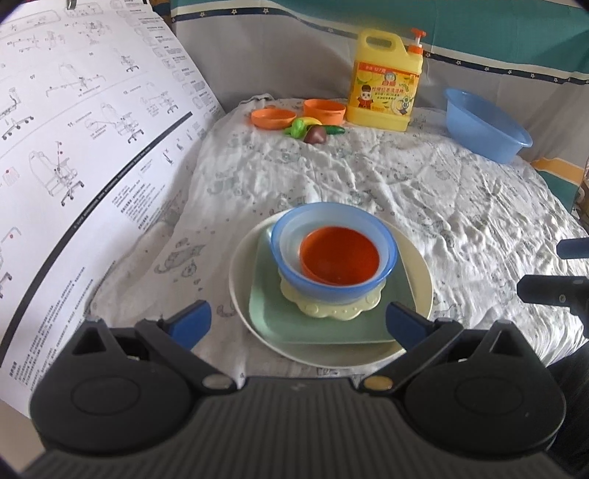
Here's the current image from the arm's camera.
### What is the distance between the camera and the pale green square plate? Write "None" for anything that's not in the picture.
It's roughly 223 millimeters from the lens.

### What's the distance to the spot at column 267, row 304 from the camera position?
About 228 millimeters from the camera.

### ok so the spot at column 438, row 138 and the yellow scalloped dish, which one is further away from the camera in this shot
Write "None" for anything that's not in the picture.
The spot at column 438, row 138 lies farther out.

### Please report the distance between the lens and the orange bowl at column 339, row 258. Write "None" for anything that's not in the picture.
Its depth is about 234 millimeters.

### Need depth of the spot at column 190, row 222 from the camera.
About 315 millimeters from the camera.

